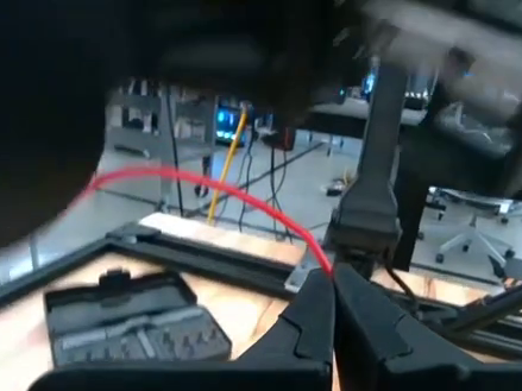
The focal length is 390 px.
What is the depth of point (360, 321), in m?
0.07
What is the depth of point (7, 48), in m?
0.07
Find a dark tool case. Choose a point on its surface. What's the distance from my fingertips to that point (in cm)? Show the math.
Where the fingertips would meet: at (333, 284), depth ≈ 11.0 cm
Dark tool case: at (126, 319), depth ≈ 41.9 cm
Ahead = object depth - fingertip depth = 41.9 - 11.0 = 30.9 cm
Right of the fingertips ≈ -19.7 cm
Down from the fingertips ≈ 9.2 cm
Total distance = sqrt(ahead^2 + right^2 + down^2) = sqrt(30.9^2 + (-19.7)^2 + 9.2^2) = 37.8 cm
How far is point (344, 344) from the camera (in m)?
0.08
